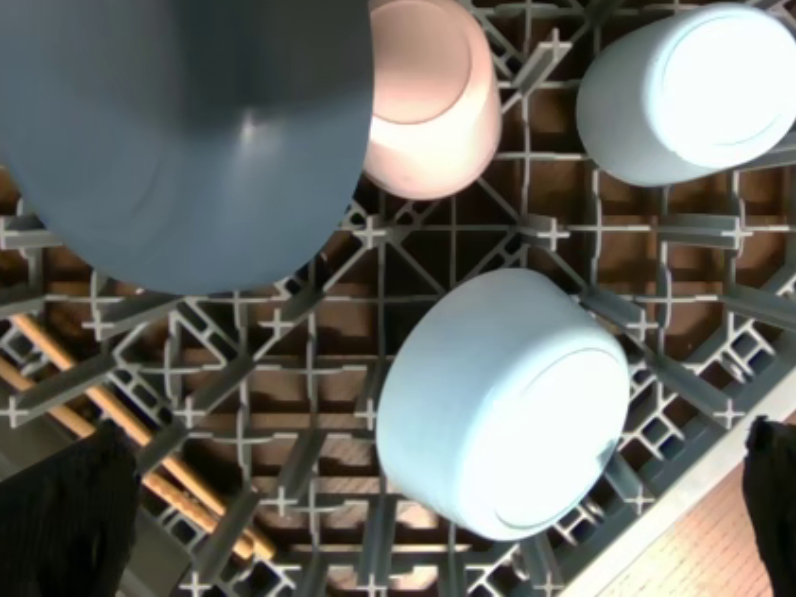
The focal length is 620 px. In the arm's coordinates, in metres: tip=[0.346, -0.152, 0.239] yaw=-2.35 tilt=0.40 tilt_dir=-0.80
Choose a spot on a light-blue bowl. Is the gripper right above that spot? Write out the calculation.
Light-blue bowl: at (500, 407)
Where the gripper would land: (425, 330)
Error right in the picture ≈ 0.027 m
Error up in the picture ≈ -0.025 m
Picture right, in the arm's axes = (cos(yaw), sin(yaw)) = (cos(-2.35), sin(-2.35)) = (-0.703, -0.711)
Picture up, in the arm's axes = (-sin(yaw), cos(yaw)) = (0.711, -0.703)
Move = error right × picture right + error up × picture up = 0.027 × (-0.703, -0.711) + (-0.025) × (0.711, -0.703) = (-0.037, -0.002) m
New position = tip + move = (0.346, -0.152) + (-0.037, -0.002) = (0.309, -0.154) m
Distance to move = √((-0.037)² + (-0.002)²) = 0.037 m
Lined up (within 0.02 m)? 0.037 ≥ 0.02, so no
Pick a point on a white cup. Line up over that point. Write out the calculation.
White cup: at (430, 91)
Where the gripper would land: (425, 330)
Error right in the picture ≈ 0.001 m
Error up in the picture ≈ 0.088 m
Picture right, in the arm's axes = (cos(yaw), sin(yaw)) = (cos(-2.35), sin(-2.35)) = (-0.703, -0.711)
Picture up, in the arm's axes = (-sin(yaw), cos(yaw)) = (0.711, -0.703)
Move = error right × picture right + error up × picture up = 0.001 × (-0.703, -0.711) + 0.088 × (0.711, -0.703) = (0.062, -0.063) m
New position = tip + move = (0.346, -0.152) + (0.062, -0.063) = (0.408, -0.215) m
Distance to move = √(0.062² + (-0.063)²) = 0.088 m
Already lined up (within 0.02 m)? 0.088 ≥ 0.02, so no
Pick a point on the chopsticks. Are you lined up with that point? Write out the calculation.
Chopsticks: at (59, 352)
Where the gripper would land: (425, 330)
Error right in the picture ≈ -0.195 m
Error up in the picture ≈ -0.024 m
Picture right, in the arm's axes = (cos(yaw), sin(yaw)) = (cos(-2.35), sin(-2.35)) = (-0.703, -0.711)
Picture up, in the arm's axes = (-sin(yaw), cos(yaw)) = (0.711, -0.703)
Move = error right × picture right + error up × picture up = -0.195 × (-0.703, -0.711) + (-0.024) × (0.711, -0.703) = (0.120, 0.156) m
New position = tip + move = (0.346, -0.152) + (0.120, 0.156) = (0.466, 0.004) m
Distance to move = √(0.120² + 0.156²) = 0.197 m
Lined up (within 0.02 m)? 0.197 ≥ 0.02, so no
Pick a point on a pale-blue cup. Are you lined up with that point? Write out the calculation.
Pale-blue cup: at (692, 91)
Where the gripper would land: (425, 330)
Error right in the picture ≈ 0.093 m
Error up in the picture ≈ 0.089 m
Picture right, in the arm's axes = (cos(yaw), sin(yaw)) = (cos(-2.35), sin(-2.35)) = (-0.703, -0.711)
Picture up, in the arm's axes = (-sin(yaw), cos(yaw)) = (0.711, -0.703)
Move = error right × picture right + error up × picture up = 0.093 × (-0.703, -0.711) + 0.089 × (0.711, -0.703) = (-0.002, -0.129) m
New position = tip + move = (0.346, -0.152) + (-0.002, -0.129) = (0.344, -0.281) m
Distance to move = √((-0.002)² + (-0.129)²) = 0.129 m
Lined up (within 0.02 m)? 0.129 ≥ 0.02, so no
